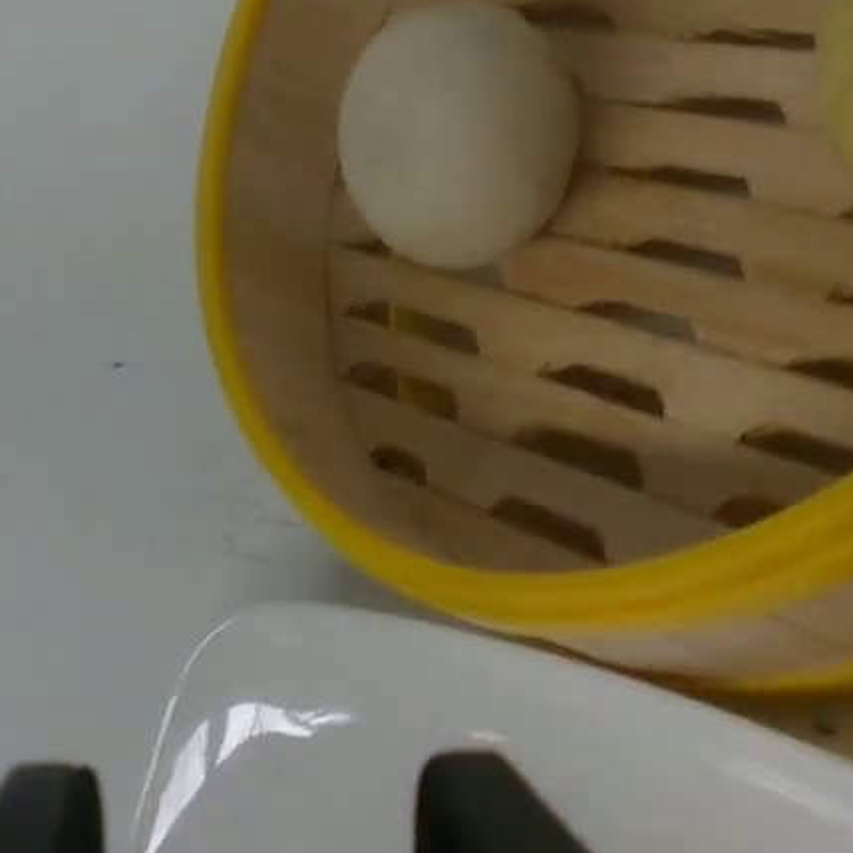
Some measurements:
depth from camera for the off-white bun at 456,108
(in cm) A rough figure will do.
About 35cm.
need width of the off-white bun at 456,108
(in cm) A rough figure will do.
About 5cm.
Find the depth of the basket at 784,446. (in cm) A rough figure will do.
About 31cm.
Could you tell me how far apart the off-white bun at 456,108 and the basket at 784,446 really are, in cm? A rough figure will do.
About 9cm.
